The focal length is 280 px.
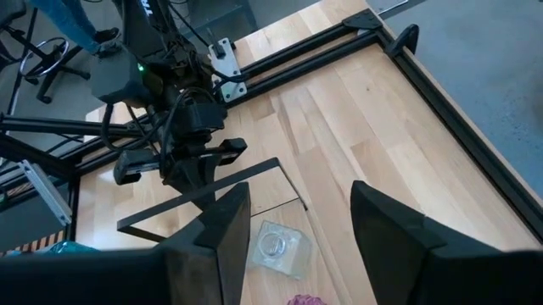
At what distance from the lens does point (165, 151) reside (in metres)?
0.337

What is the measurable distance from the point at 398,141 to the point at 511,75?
49.97 inches

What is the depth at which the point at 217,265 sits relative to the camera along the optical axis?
6.3 centimetres

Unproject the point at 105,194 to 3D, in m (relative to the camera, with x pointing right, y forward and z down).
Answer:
(-0.347, 0.577, 0.093)

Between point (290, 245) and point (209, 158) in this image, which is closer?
point (290, 245)

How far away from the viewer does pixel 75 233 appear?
21.89 inches

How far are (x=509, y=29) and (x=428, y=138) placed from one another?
1.462 meters

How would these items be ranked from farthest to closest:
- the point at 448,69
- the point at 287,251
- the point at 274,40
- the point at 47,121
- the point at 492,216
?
the point at 448,69
the point at 274,40
the point at 47,121
the point at 492,216
the point at 287,251

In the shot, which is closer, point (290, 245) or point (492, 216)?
point (290, 245)

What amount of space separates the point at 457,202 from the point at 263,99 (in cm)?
37.6

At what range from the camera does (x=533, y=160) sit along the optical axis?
3.563ft

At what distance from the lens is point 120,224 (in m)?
0.312

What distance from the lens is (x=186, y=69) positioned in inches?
16.73

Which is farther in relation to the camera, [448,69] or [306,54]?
[448,69]

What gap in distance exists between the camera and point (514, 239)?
0.343 m

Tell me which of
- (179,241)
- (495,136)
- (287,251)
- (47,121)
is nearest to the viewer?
(179,241)

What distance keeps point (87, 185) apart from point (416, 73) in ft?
2.312

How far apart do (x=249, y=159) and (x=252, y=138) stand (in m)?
0.045

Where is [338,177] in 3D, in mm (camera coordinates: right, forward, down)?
(111, 446, 44)

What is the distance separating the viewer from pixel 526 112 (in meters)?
1.172

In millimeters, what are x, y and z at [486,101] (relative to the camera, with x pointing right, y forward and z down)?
(986, 1241, -225)

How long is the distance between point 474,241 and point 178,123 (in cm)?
33.5

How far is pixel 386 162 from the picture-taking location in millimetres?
435
